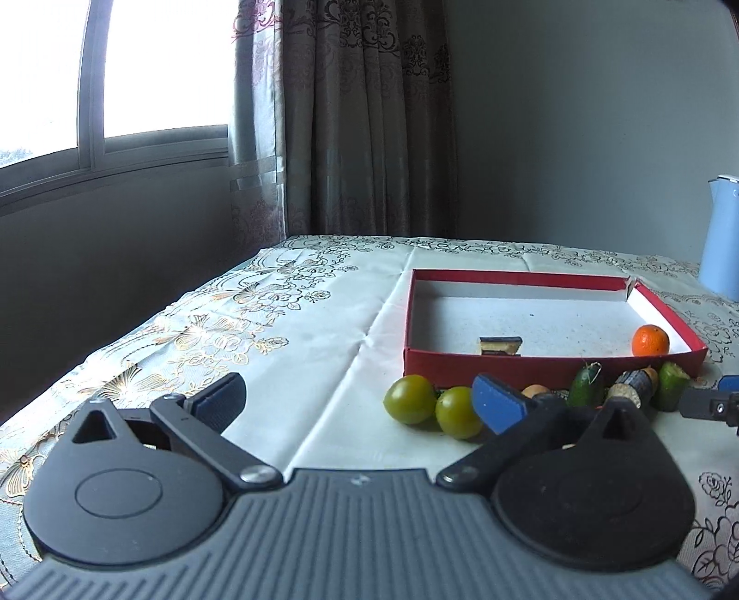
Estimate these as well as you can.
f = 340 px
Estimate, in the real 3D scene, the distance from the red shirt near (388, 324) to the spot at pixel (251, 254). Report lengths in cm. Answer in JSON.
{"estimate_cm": null}

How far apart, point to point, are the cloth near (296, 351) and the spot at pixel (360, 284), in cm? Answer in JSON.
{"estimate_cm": 18.1}

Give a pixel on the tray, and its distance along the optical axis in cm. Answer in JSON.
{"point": [545, 367], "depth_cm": 22.7}

